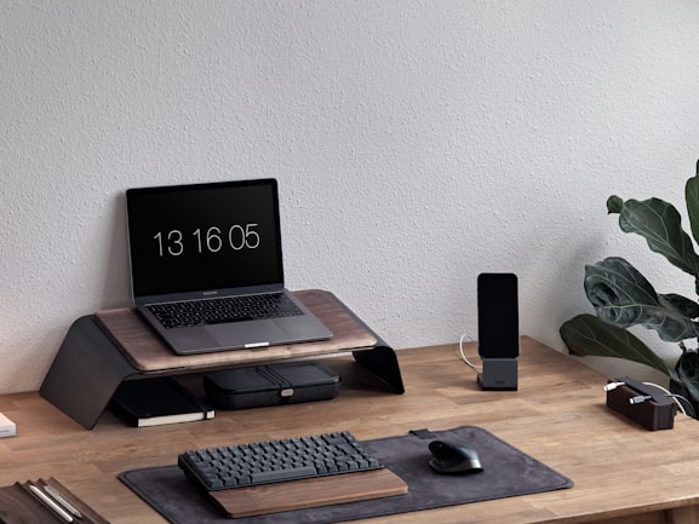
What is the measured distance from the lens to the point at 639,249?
3.18 m

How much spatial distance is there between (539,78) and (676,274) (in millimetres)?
577

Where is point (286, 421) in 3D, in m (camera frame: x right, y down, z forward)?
(-0.11, 0.28, 2.53)

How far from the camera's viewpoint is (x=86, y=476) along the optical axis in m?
2.24

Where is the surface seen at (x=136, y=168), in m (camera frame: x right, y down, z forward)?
(-0.40, -0.17, 2.68)

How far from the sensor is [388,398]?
2.68m

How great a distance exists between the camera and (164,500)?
2.14m

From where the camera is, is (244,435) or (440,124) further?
(440,124)

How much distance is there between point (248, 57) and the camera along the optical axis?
2735mm

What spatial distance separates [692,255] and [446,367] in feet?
1.80

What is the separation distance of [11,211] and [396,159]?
0.78 metres

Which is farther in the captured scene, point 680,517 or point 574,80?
point 574,80

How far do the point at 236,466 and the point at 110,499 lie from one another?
20 cm

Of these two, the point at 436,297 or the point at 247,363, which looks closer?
the point at 247,363

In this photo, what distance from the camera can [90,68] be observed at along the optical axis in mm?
2610

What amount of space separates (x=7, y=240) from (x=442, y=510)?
0.97 meters

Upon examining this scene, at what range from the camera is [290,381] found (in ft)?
8.62

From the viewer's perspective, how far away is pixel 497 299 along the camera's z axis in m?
2.78

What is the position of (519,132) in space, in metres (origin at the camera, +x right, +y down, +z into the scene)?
(0.35, -0.27, 3.01)

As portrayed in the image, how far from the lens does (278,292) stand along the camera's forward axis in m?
2.78

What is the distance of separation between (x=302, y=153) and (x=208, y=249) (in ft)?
0.90
